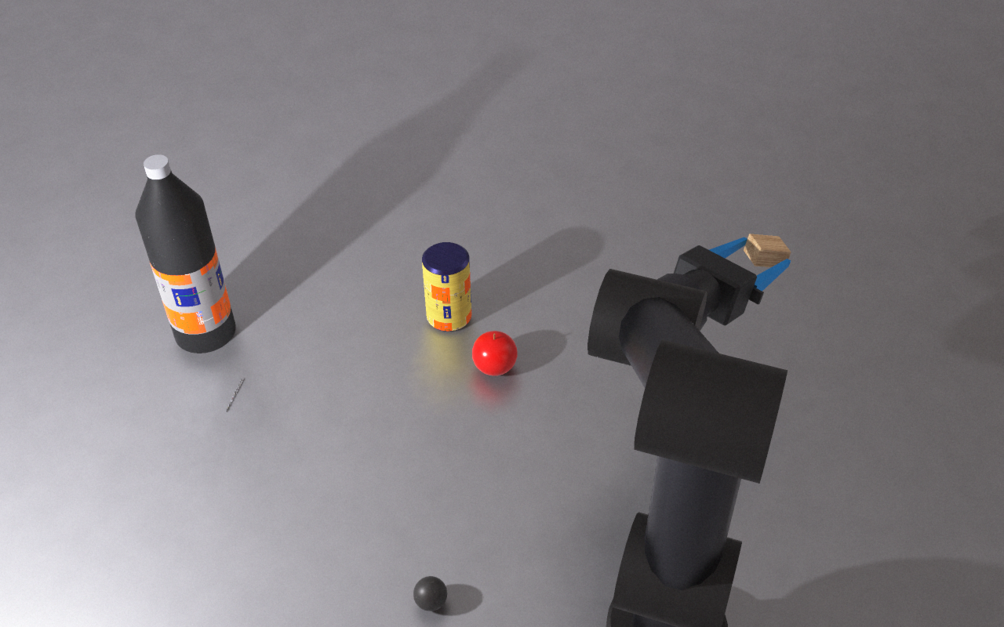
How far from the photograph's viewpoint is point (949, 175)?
73.58 inches

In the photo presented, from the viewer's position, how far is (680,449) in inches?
38.63

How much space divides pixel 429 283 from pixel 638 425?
0.645 meters

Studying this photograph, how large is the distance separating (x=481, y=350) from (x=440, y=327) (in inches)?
4.32

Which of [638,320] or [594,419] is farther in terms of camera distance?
[594,419]

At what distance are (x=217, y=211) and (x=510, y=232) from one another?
0.474 m

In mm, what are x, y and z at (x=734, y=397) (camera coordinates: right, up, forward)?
(197, -72, 961)

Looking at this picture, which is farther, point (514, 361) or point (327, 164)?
point (327, 164)

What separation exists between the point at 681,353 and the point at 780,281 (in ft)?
2.494

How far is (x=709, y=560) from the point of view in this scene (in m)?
1.119

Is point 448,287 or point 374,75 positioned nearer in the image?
point 448,287

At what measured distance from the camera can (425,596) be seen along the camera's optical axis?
1.302m

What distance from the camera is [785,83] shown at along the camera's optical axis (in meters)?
2.052

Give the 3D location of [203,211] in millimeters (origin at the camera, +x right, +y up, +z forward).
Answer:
(-389, 133, 1474)

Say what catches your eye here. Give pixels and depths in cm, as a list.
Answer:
- block [765, 250]: 149.2 cm
- can [447, 286]: 156.5 cm

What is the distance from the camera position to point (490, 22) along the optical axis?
86.63 inches

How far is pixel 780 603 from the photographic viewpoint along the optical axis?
4.367ft

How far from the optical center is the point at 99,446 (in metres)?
1.499
